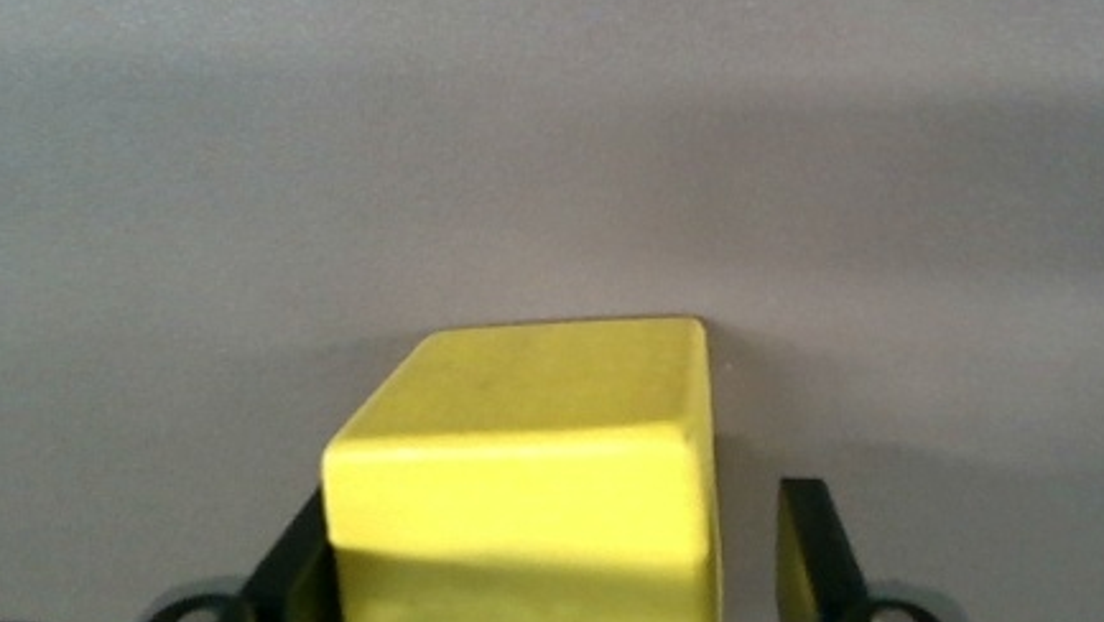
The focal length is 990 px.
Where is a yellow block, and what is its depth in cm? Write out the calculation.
Position in the image: (521, 488)
Endpoints: (338, 562), (718, 541)
Span in pixels = √((718 − 338)² + (562 − 541)²) = 381 px
Real span ≈ 5.0 cm
Depth = focal length × real span ÷ span in pixels = 990 × 5.0 ÷ 381 = 13.0 cm
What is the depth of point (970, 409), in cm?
17.1
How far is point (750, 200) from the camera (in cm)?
16.8
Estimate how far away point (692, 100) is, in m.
0.166
